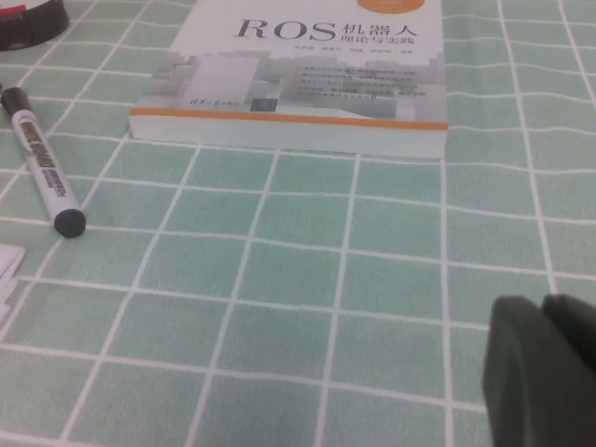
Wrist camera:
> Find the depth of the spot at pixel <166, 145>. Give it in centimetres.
38.9 cm
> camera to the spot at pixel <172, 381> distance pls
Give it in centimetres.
26.2 cm
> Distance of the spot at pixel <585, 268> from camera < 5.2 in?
nope
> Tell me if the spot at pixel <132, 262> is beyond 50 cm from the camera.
nope
